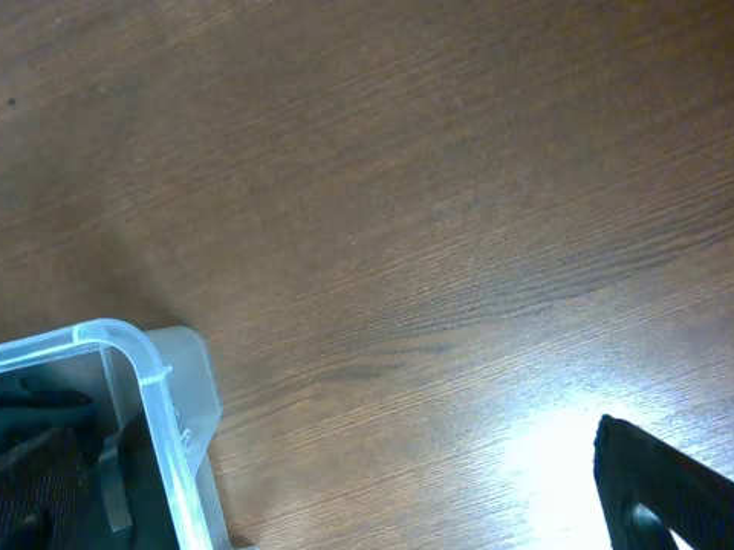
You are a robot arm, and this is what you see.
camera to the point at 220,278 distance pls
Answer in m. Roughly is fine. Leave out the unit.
0.35
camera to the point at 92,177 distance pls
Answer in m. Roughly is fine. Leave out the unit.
0.34
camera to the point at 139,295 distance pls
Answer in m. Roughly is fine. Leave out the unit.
0.35
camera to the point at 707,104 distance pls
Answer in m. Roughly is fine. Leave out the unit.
0.36
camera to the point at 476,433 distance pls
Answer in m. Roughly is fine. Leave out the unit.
0.36
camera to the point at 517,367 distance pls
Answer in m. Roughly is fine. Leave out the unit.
0.36
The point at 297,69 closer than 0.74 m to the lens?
Yes
